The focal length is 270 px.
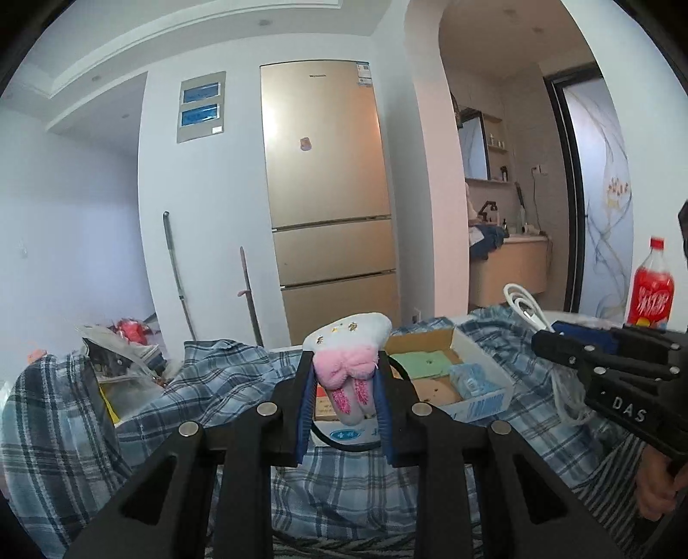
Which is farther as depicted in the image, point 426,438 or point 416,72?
point 416,72

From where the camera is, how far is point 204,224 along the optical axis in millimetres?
1427

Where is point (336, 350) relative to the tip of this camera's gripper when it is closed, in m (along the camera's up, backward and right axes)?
(0.008, 0.016, -0.003)

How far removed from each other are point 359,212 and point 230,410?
97.8 centimetres

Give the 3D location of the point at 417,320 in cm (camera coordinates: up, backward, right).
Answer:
(-18.8, -160.8, 46.2)

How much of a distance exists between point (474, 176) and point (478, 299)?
3.333ft

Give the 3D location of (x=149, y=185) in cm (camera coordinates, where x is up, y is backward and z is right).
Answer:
(67.6, -127.4, -126.0)

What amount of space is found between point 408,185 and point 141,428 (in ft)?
5.15

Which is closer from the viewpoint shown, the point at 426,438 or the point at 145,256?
the point at 426,438

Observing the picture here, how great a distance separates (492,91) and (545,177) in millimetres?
912

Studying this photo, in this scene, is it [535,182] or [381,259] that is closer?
[381,259]

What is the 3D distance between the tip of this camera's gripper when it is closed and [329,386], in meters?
0.02

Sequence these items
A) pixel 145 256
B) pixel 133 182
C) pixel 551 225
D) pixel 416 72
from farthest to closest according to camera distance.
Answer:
pixel 133 182 > pixel 551 225 > pixel 145 256 > pixel 416 72

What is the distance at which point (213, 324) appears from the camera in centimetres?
157.8

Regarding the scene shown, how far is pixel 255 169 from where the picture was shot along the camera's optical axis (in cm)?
141.9

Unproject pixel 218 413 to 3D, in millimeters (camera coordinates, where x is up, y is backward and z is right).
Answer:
(-154, -276, -157)

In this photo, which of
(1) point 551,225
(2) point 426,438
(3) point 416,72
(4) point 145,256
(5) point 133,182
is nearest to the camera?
(2) point 426,438

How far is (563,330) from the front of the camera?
0.14 metres

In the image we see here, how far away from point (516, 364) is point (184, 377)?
504 millimetres

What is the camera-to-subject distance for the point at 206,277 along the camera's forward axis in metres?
1.51

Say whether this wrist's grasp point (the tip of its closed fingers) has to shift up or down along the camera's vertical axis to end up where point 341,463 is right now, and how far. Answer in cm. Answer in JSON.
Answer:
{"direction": "down", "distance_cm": 14.0}

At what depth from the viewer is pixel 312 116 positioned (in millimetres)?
964

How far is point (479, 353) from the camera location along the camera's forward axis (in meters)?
0.34

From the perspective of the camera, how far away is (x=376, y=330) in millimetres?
123

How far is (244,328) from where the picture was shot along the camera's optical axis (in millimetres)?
1631

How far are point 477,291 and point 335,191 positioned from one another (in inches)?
40.96

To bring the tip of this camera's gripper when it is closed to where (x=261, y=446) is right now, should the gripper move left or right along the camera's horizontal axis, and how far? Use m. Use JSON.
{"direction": "left", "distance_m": 0.022}
